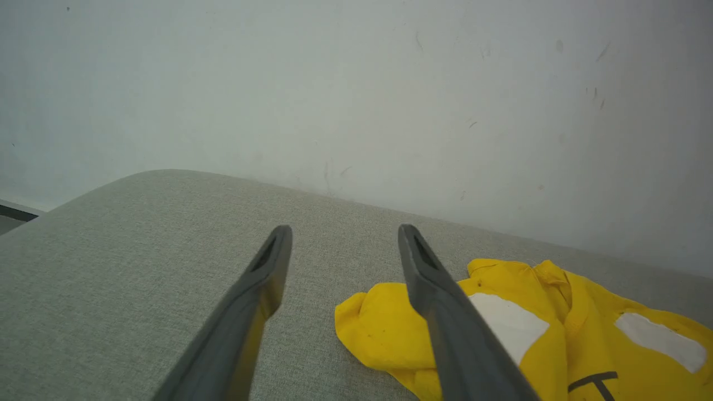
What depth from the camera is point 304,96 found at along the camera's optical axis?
48.0 centimetres

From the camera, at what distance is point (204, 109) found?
52.3cm

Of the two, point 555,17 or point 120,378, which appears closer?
point 120,378

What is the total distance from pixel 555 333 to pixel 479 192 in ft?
1.15

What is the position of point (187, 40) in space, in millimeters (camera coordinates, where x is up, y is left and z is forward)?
(263, 287, 468)

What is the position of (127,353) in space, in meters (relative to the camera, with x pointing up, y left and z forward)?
(-0.103, 0.144, 0.170)

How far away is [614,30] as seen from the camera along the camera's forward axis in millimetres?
363

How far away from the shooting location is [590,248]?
1.706 ft

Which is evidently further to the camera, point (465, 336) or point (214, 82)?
point (214, 82)

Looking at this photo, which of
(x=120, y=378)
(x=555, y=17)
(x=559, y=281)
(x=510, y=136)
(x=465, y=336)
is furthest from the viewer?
(x=510, y=136)

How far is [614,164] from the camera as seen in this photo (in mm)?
443

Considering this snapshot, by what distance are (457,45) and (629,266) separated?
15.08 inches

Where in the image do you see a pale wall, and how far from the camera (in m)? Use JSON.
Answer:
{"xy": [356, 84], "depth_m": 0.457}

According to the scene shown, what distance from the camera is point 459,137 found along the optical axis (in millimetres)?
468

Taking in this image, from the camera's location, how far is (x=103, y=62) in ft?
1.68

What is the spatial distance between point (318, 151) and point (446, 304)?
476 millimetres

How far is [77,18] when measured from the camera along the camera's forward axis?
47.9 cm

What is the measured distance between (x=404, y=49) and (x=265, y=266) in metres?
0.43
